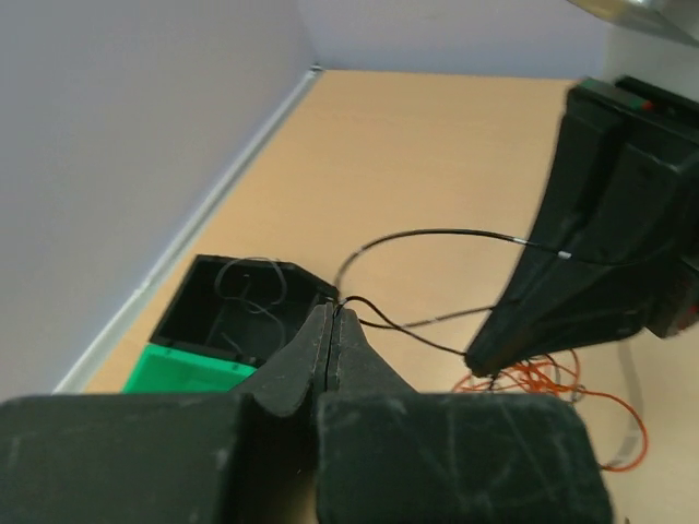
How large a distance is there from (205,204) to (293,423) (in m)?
0.702

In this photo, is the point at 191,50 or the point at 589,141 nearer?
the point at 589,141

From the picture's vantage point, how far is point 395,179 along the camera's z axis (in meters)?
0.606

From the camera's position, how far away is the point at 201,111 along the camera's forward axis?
0.655m

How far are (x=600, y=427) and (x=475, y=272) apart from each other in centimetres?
19.5

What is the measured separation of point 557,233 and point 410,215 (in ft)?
1.283

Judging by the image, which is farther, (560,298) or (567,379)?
(567,379)

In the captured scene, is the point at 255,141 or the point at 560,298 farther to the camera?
the point at 255,141

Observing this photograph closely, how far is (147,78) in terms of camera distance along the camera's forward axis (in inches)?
22.37

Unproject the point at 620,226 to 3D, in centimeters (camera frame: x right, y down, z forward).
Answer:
(9.7, -1.5, 15.3)

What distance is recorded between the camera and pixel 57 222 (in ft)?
1.708

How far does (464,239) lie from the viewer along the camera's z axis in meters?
0.518

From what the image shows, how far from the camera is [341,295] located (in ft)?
1.718

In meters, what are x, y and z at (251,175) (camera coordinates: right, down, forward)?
(-0.167, -0.154, 0.706)

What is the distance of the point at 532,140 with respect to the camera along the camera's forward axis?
0.576 meters

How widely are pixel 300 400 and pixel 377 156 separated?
0.606 metres

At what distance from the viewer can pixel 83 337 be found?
1.936 feet
